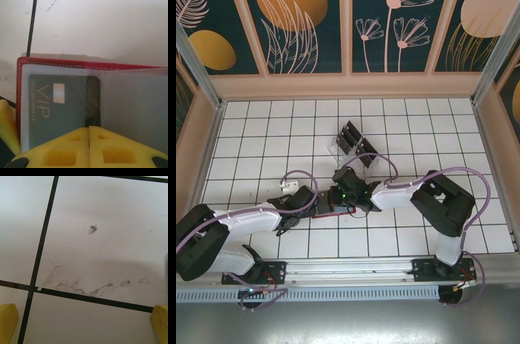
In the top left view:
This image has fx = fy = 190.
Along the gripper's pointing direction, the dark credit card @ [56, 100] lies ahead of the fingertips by 2.4 centimeters.
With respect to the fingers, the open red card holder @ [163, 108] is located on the right.
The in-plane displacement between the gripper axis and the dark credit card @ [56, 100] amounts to 1.9 centimeters to the left and 0.4 centimeters up.
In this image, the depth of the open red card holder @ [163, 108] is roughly 8.3 centimeters.
